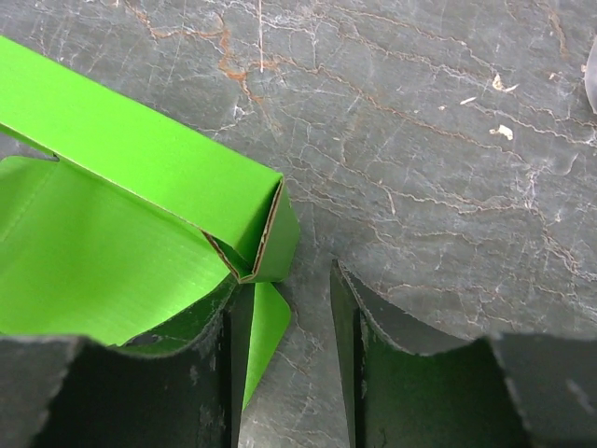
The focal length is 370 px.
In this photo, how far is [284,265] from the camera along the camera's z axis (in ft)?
0.500

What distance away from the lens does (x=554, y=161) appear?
170 millimetres

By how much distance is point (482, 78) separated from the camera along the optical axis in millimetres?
178

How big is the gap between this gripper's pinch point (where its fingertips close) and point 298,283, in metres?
0.019

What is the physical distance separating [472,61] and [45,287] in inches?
9.08

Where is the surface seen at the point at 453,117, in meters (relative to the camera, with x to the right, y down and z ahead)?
(0.076, -0.052, 0.175)

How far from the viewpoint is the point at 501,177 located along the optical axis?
16.9 cm

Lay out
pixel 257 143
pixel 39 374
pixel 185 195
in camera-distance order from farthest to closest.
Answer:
pixel 257 143 > pixel 185 195 > pixel 39 374

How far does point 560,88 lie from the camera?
0.175 m

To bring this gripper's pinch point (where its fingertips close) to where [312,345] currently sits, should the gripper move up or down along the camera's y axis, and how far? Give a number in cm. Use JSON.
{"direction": "down", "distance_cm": 3.5}

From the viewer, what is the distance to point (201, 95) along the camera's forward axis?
0.600 feet

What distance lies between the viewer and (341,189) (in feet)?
0.564

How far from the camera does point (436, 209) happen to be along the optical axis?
168 millimetres

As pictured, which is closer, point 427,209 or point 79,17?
point 427,209

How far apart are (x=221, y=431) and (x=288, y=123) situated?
0.446 ft

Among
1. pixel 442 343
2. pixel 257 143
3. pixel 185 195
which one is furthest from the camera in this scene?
pixel 257 143

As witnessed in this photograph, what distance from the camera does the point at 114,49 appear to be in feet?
0.622

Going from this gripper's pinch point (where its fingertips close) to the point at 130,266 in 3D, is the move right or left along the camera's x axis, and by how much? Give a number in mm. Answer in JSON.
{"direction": "left", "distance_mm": 74}

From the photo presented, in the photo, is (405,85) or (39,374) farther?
(405,85)

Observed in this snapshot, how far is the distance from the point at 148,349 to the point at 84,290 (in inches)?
4.73

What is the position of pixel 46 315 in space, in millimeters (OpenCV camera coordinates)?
(-113, 41, 163)

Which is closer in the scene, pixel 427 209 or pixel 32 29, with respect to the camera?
pixel 427 209

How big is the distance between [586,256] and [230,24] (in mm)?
204

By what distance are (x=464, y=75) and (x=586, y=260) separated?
103 millimetres

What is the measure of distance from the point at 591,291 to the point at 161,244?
0.194m

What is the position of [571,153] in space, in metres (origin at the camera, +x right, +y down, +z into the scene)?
(0.129, -0.033, 0.170)

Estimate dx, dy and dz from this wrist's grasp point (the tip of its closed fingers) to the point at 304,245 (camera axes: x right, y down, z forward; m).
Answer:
(0.006, -0.008, 0.019)
